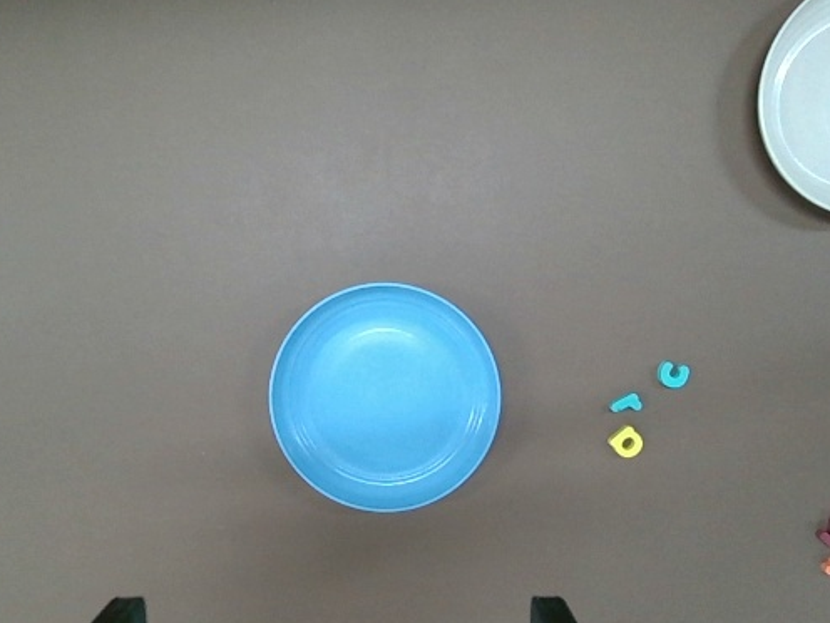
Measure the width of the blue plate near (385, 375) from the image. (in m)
~0.196 meters.
